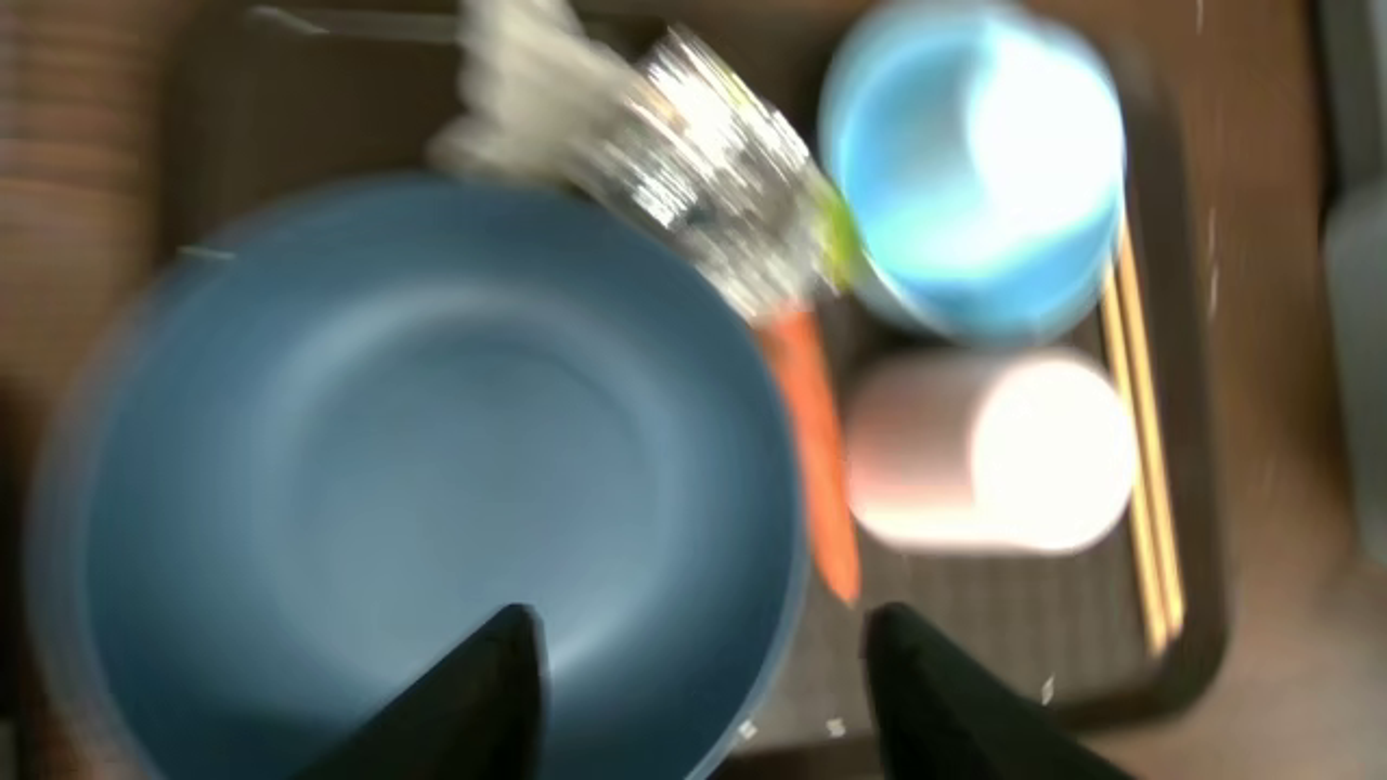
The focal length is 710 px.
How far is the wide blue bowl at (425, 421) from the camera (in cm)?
22.1
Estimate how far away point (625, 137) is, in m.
0.24
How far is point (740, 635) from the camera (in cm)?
22.7
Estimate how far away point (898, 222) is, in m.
0.24
